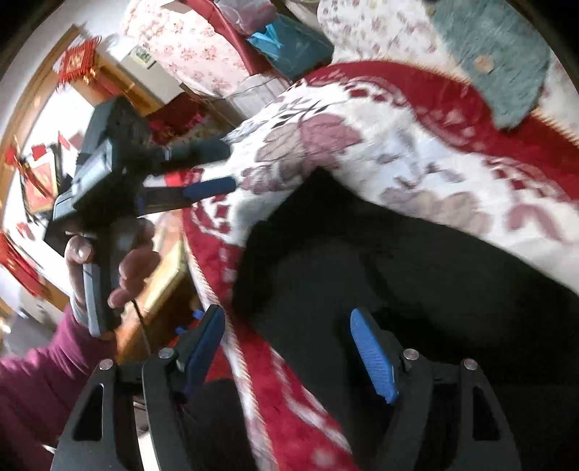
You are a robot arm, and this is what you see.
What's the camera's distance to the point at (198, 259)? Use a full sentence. The distance from the camera to the point at (198, 259) is 12.1 inches.
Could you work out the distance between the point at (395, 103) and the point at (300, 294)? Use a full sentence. A straight line from the point at (395, 103) to the point at (300, 294) would be 12.1 inches long.
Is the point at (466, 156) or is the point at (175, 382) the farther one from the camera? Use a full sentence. Of the pair the point at (466, 156) and the point at (175, 382), the one farther out is the point at (466, 156).
